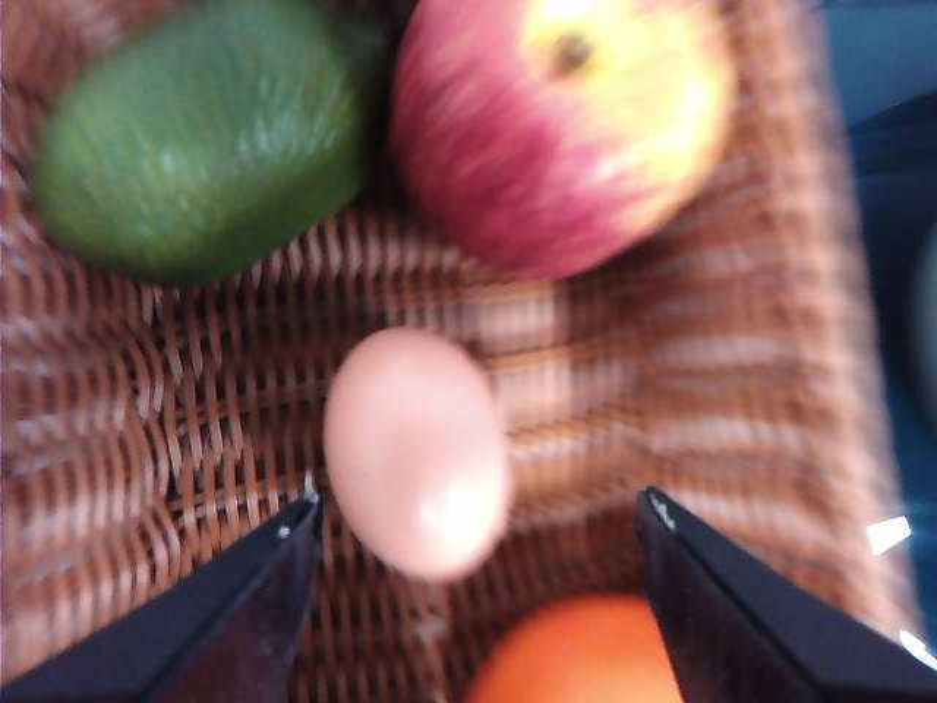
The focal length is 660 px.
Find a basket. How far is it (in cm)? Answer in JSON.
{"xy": [132, 438], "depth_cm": 16.3}
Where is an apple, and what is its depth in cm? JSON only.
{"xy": [564, 126], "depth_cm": 12.1}
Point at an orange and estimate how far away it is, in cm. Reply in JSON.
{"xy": [579, 651], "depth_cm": 14.7}
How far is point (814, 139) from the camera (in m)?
0.149
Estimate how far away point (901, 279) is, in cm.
21.5
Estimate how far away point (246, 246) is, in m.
0.146
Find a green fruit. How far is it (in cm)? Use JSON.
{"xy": [199, 139], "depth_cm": 12.7}
